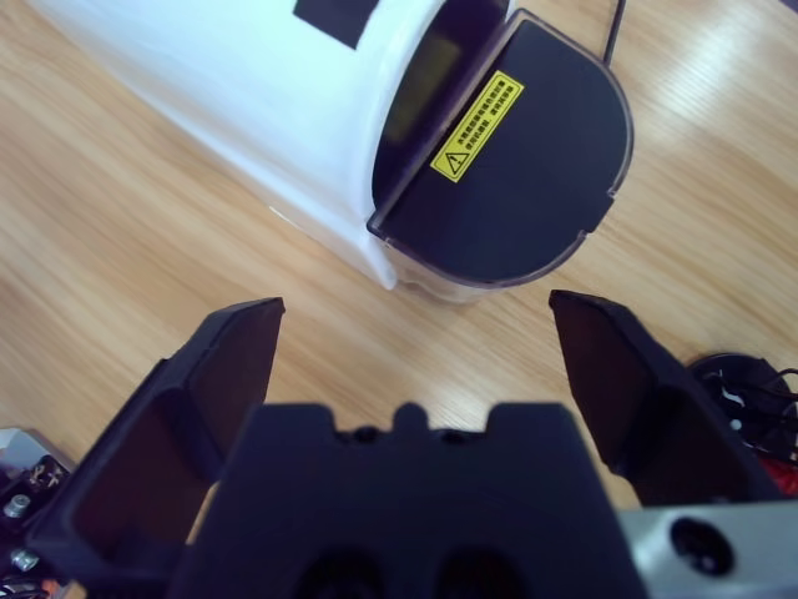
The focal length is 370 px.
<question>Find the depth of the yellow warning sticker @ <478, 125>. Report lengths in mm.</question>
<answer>140 millimetres</answer>
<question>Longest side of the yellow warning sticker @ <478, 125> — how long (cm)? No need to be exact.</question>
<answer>4 centimetres</answer>
